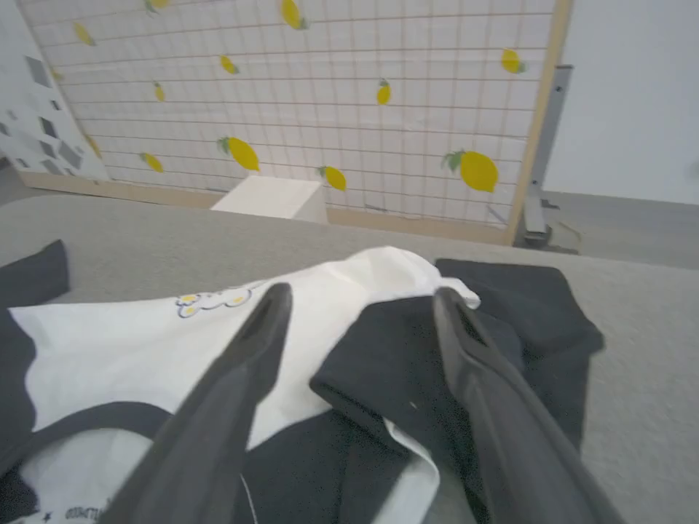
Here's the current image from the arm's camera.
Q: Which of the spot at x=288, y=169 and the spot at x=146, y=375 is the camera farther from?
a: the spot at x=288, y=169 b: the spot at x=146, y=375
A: a
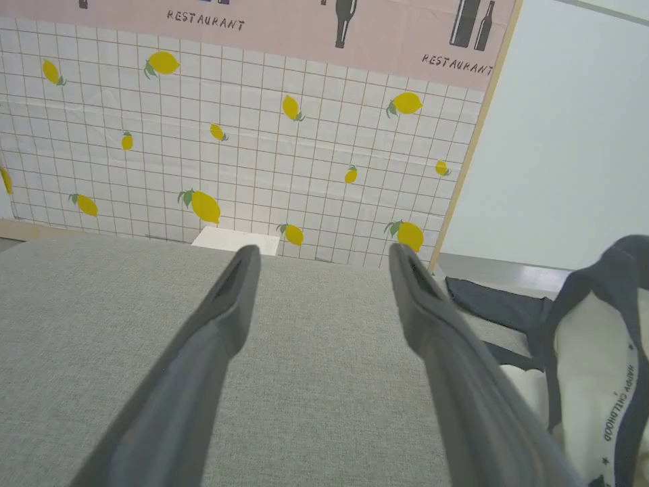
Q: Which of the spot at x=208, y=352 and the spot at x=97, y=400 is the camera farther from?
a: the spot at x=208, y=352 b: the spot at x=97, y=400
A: b
